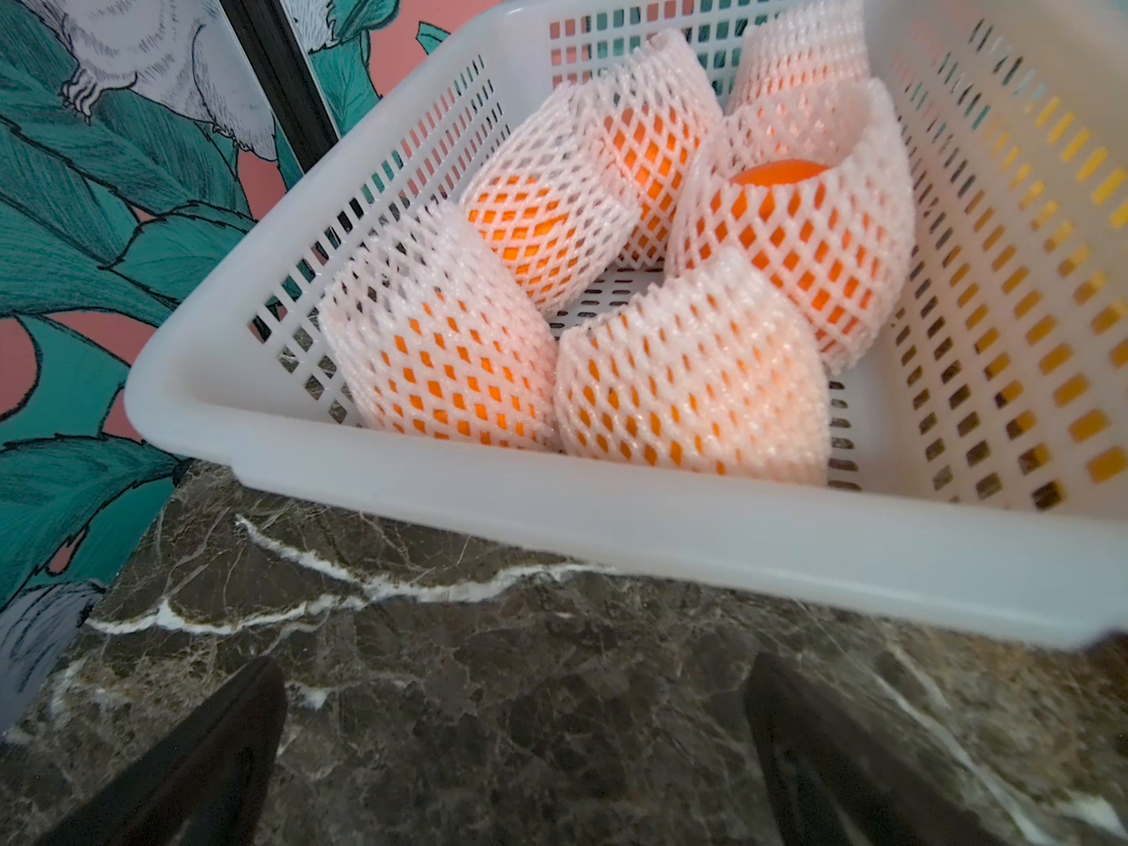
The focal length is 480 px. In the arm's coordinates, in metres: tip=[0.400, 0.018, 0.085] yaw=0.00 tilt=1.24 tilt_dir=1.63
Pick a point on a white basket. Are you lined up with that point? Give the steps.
White basket: pixel (650, 526)
Spot straight below the gripper: (555, 756)
Offset right in the image ≈ 0.029 m
Offset up in the image ≈ 0.009 m
Image right, in the arm's axes = (cos(yaw), sin(yaw)) = (cos(0.00), sin(0.00)) = (1.000, 0.000)
Image up, in the arm's axes = (-sin(yaw), cos(yaw)) = (0.000, 1.000)
Move = offset right × image right + offset up × image up = 0.029 × (1.000, 0.000) + 0.009 × (0.000, 1.000) = (0.029, 0.009) m
New position = tip + move = (0.400, 0.018) + (0.029, 0.009) = (0.429, 0.027) m
Length of the move = √(0.029² + 0.009²) = 0.030 m
Lined up (within 0.02 m)? 0.030 ≥ 0.02, so no
